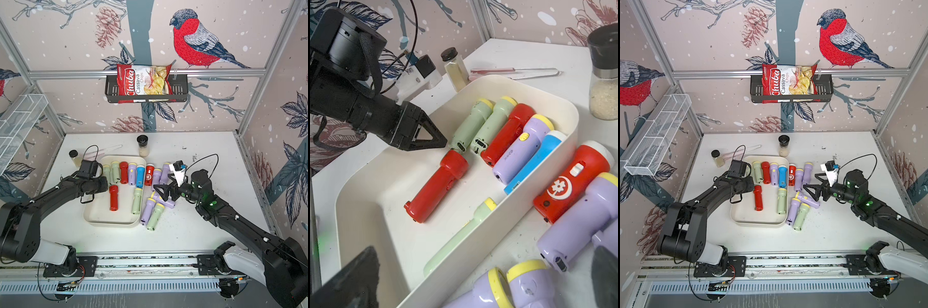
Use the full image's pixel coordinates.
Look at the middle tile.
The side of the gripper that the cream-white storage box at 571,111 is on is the right.
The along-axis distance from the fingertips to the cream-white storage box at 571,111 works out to 0.23 metres.
